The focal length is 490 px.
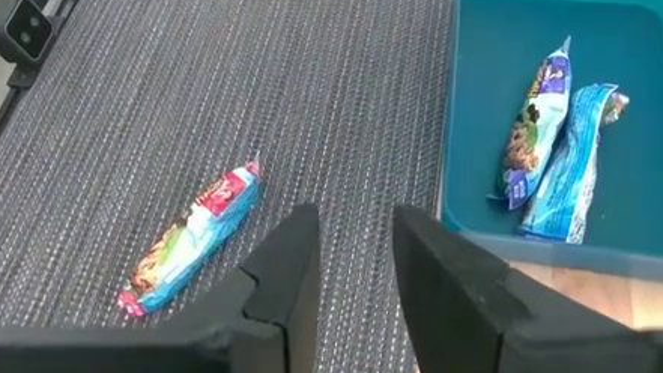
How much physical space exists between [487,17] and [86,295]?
1.270 feet

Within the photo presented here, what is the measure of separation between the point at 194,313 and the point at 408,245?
1.78 inches

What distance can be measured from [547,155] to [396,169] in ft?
0.340

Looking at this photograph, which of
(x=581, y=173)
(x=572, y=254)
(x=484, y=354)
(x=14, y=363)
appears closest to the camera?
(x=14, y=363)

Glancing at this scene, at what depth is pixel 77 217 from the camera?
1.189ft

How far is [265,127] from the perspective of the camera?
386 millimetres

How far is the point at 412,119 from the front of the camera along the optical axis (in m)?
0.383

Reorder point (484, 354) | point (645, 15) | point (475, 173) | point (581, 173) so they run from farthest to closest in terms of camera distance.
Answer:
point (645, 15) → point (475, 173) → point (581, 173) → point (484, 354)

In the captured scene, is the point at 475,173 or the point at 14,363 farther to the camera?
the point at 475,173

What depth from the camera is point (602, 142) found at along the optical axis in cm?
36.9

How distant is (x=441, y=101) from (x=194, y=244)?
0.217 m

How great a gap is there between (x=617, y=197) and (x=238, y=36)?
0.324 metres

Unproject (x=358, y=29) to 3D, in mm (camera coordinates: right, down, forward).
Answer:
(23, -138, 420)

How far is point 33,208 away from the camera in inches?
14.42

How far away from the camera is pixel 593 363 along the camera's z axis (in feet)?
0.152

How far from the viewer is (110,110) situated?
39.8cm

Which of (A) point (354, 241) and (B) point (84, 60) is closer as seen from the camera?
(A) point (354, 241)

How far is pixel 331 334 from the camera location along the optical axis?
325mm

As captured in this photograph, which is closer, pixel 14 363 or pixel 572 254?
pixel 14 363

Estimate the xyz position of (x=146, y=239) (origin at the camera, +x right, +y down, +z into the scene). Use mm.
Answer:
(-136, 39, 354)

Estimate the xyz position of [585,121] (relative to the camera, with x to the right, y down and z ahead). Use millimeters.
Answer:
(173, -45, 340)

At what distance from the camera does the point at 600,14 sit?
41.2 centimetres

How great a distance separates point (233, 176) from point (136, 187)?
90mm
